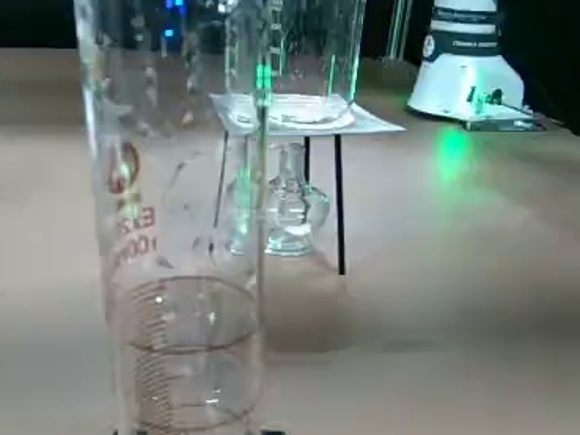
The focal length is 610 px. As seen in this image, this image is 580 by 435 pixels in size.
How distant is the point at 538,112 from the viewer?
122.5cm

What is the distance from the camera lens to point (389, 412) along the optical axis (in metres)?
0.380

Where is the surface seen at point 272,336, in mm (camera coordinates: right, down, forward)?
(-13, 88, 445)

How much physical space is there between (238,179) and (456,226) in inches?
23.64

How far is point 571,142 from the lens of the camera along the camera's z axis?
3.454 ft

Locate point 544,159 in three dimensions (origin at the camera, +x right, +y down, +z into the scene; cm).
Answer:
(37.5, -8.4, 94.9)

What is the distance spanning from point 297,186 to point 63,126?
0.493 meters

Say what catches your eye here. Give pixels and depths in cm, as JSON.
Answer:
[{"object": "graduated cylinder", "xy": [184, 382], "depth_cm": 10.9}]

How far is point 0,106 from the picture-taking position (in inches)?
39.08

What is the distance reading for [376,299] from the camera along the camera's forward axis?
0.513 meters

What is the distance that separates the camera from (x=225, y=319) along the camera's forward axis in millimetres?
106

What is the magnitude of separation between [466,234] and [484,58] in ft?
1.826

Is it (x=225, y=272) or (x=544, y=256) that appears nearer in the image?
(x=225, y=272)

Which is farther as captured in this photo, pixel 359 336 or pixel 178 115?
pixel 359 336

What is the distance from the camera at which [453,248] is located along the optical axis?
0.618m

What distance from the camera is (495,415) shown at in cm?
38.8

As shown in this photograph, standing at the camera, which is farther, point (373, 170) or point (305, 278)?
point (373, 170)

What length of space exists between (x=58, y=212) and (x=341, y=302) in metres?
0.312
